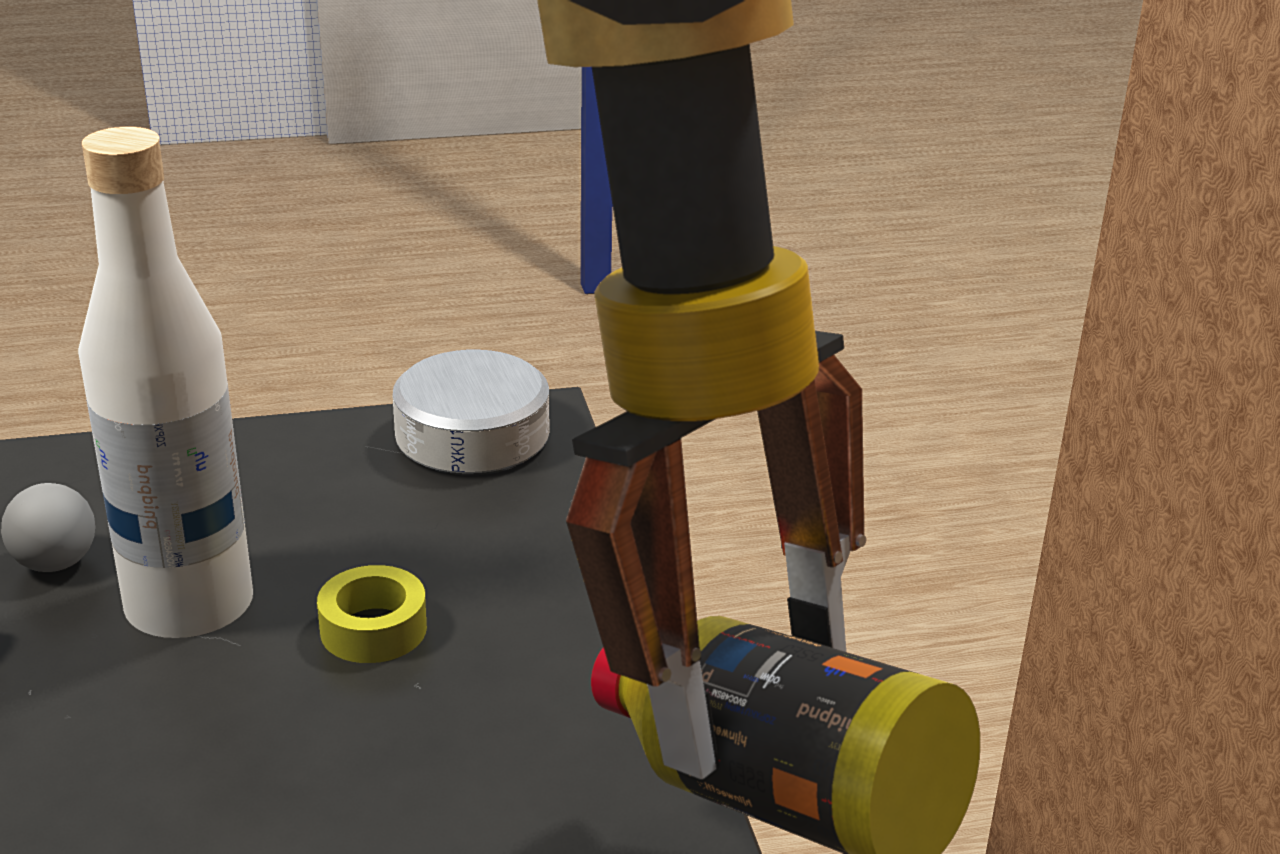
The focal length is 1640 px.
<question>Of the bottle at (821, 740) and the can at (471, 412), which one is farther from the camera?</question>
<answer>can</answer>
<question>Give me the direct distance from the can at (471, 412) to the bottle at (821, 740). Give it in millimetres. No need to be exact. Digits only.</question>
<answer>377</answer>
<question>How far is the ball at (48, 527) away from the spot at pixel (588, 846)? Give it in millimetres. No need to be exact. Digits only.</question>
<answer>309</answer>
<question>Is it more than 500 mm from the camera to the ball at (48, 527)?</question>
<answer>yes</answer>
